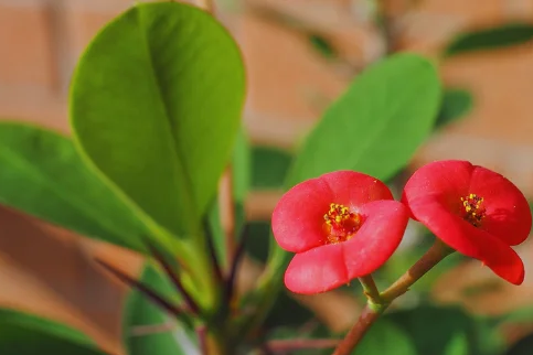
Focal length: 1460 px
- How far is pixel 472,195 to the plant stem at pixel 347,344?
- Approximately 3.9 cm
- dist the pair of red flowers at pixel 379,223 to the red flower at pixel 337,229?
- Approximately 1.6 cm
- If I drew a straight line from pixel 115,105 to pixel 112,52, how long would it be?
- Approximately 1.3 cm
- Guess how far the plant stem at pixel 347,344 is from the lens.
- Approximately 28.0 cm
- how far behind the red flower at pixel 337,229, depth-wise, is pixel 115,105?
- Approximately 4.1 cm
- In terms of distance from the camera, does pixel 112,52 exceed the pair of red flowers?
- Yes
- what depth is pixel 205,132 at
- Approximately 31.7 cm
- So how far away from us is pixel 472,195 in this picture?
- Approximately 26.6 cm
